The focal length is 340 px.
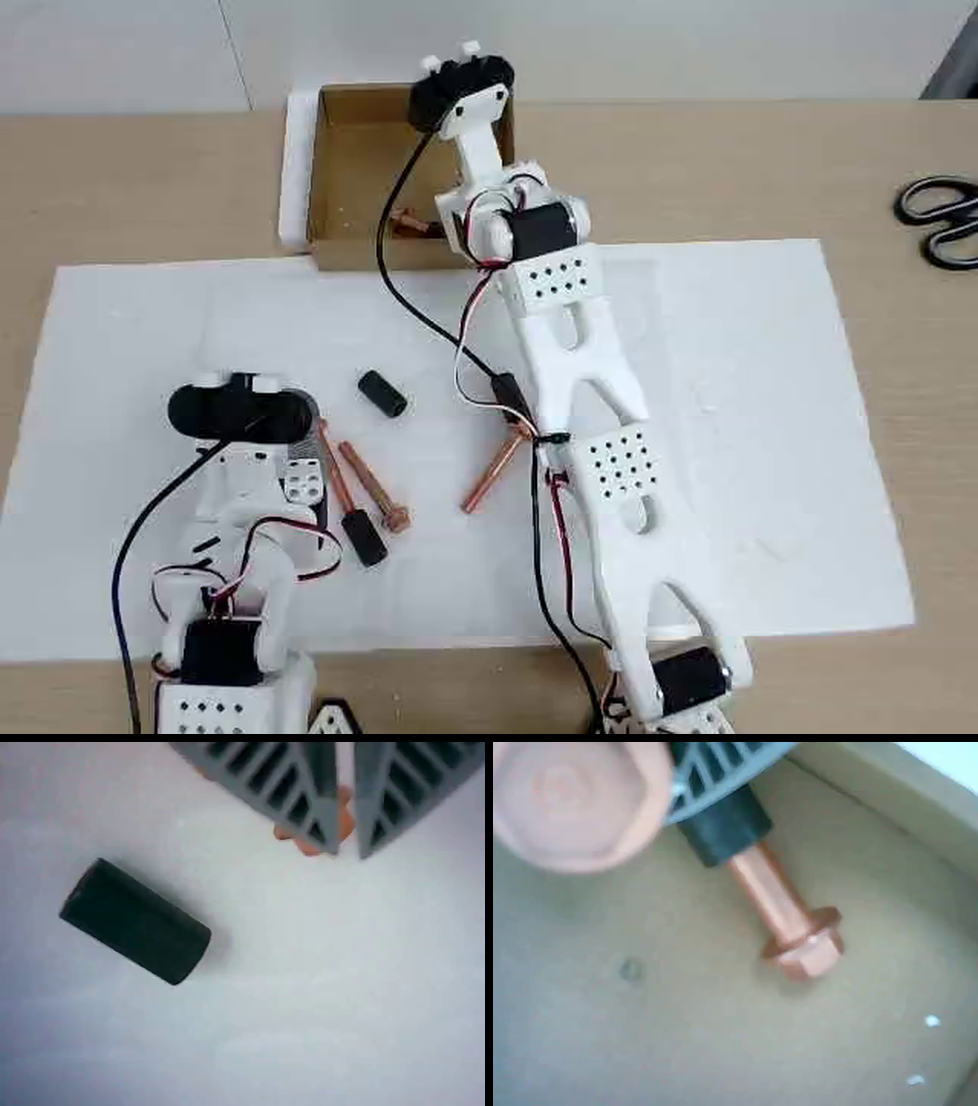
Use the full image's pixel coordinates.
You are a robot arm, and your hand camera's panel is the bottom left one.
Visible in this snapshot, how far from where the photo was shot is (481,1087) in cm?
14.4
